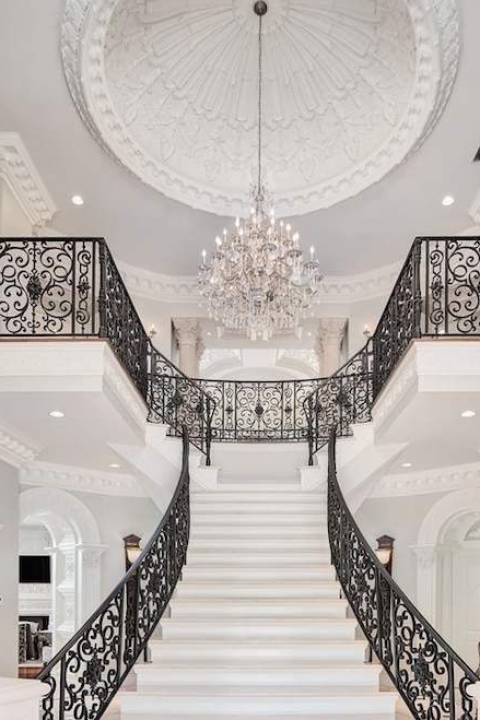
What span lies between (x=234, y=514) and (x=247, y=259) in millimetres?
3144

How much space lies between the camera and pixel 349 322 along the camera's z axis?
13.0m

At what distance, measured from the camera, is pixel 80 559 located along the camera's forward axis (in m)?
12.0

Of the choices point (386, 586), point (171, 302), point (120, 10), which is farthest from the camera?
point (171, 302)

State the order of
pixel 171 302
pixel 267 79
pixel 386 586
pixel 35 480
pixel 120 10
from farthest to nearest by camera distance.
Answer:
pixel 171 302 → pixel 35 480 → pixel 267 79 → pixel 120 10 → pixel 386 586

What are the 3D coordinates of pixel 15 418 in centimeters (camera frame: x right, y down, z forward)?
(-221, 58, 758)

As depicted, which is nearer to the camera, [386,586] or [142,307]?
[386,586]

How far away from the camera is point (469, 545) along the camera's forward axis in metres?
12.6

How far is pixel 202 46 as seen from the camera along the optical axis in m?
8.37

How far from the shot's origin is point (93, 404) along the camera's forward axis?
7028 millimetres

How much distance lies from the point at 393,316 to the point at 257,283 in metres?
1.49

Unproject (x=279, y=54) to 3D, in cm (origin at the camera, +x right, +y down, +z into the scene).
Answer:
(43, -334, 847)

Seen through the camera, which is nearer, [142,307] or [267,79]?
[267,79]

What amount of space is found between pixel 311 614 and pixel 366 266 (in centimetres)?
681

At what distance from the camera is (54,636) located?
45.4 feet

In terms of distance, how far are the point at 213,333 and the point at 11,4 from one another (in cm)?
811

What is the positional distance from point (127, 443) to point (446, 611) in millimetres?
6335

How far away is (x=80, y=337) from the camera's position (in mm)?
6484

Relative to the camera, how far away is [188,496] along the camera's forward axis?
28.7ft

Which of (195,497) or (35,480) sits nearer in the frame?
(195,497)

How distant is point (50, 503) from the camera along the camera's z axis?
11.8 metres

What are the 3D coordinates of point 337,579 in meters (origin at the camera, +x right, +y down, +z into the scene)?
(0.96, 2.18, 7.50)

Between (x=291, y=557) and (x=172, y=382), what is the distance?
12.7ft
